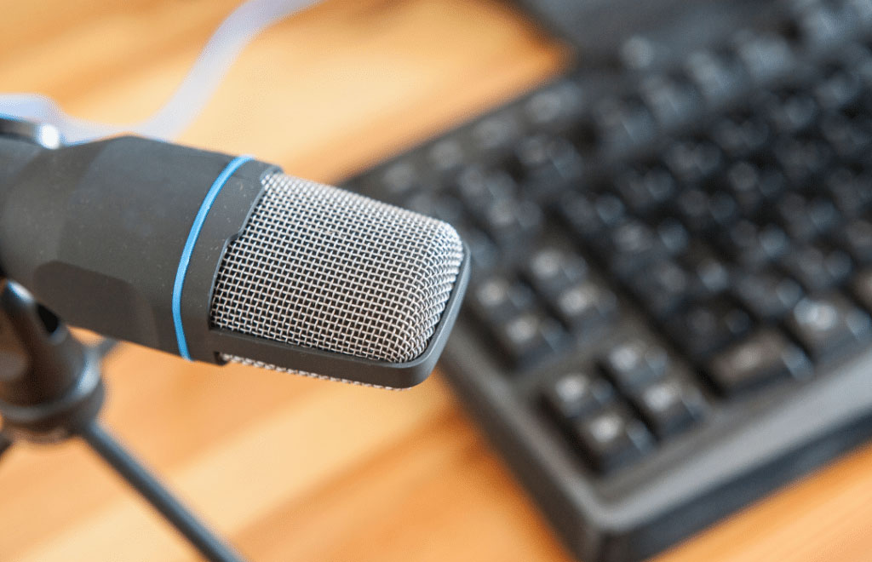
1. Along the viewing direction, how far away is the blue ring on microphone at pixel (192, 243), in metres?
0.280
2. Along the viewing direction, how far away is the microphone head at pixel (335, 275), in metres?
0.279
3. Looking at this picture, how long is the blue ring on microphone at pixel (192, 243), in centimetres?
4.5
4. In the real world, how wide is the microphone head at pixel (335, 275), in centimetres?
5.1
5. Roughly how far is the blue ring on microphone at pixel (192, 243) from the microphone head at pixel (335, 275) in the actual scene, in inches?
1.2
